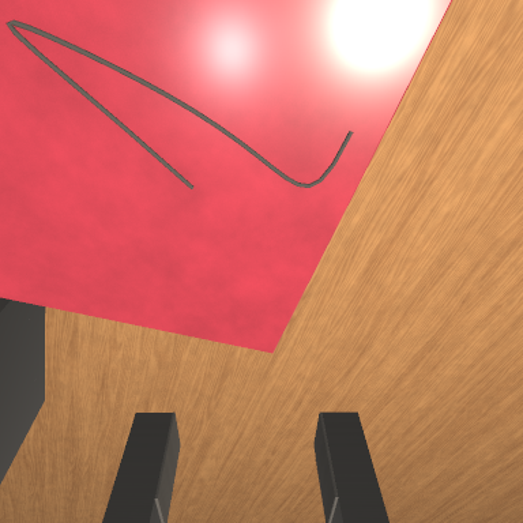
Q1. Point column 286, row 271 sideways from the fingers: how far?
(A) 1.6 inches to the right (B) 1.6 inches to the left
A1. (A)

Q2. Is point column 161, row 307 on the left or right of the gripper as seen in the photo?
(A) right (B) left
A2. (B)

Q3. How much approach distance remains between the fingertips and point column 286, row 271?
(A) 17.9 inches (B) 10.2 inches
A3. (B)

